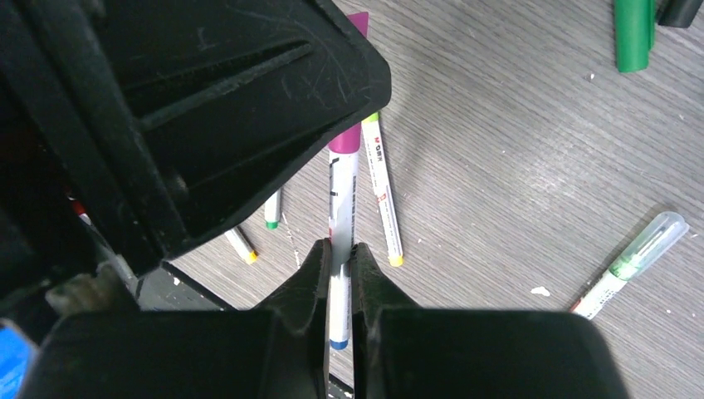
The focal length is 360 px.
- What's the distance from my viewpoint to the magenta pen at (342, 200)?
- 4.9 inches
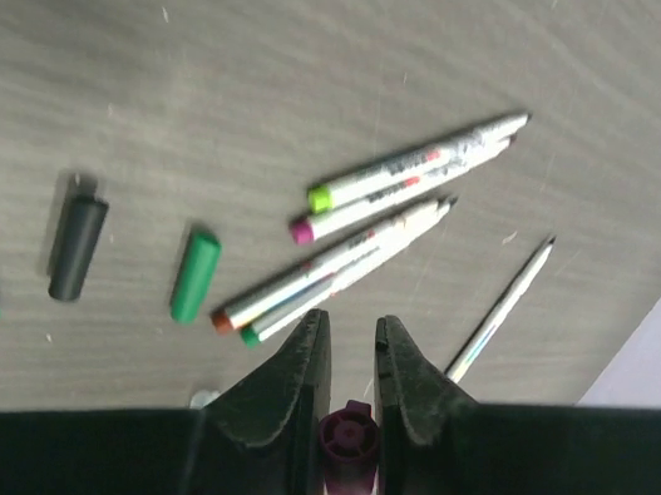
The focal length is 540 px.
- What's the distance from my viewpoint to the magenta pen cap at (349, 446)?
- 4.2 inches
